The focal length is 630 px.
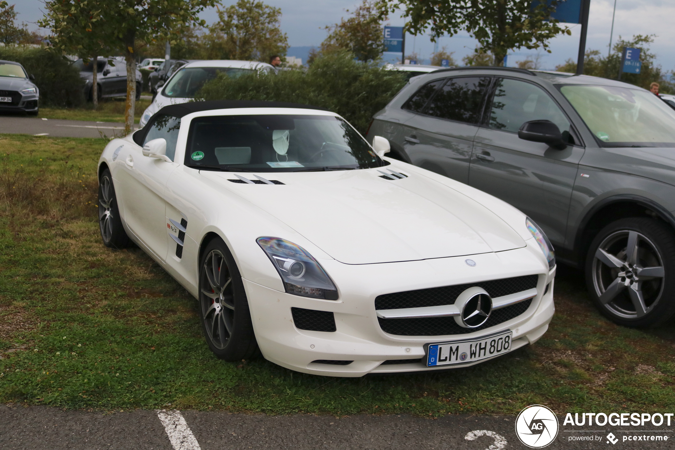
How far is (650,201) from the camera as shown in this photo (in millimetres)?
4191

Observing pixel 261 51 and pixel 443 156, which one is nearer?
pixel 443 156

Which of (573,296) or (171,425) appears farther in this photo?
(573,296)

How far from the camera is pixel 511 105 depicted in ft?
18.4

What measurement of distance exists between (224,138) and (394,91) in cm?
584

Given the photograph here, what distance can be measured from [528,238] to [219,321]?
190cm

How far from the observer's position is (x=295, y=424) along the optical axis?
3.02 metres

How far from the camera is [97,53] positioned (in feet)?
33.6

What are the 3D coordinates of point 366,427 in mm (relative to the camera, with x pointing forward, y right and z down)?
(3027, 141, 972)

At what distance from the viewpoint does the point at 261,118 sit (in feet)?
15.5

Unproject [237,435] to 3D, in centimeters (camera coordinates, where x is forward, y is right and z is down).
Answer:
(289, -46, 97)

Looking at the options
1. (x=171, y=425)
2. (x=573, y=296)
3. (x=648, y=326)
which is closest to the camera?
(x=171, y=425)

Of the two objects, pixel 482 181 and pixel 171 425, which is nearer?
pixel 171 425

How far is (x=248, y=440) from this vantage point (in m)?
2.86

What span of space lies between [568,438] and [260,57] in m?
40.2

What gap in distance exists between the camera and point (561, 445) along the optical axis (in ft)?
9.79

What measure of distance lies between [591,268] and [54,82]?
64.1 ft

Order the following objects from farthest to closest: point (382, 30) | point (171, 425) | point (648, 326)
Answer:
1. point (382, 30)
2. point (648, 326)
3. point (171, 425)

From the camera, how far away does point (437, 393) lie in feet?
11.1

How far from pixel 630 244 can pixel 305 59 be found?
225ft

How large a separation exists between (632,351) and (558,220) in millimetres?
1195

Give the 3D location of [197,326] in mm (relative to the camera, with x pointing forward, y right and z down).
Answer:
(4145, -924, 666)

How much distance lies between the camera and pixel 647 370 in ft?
12.4
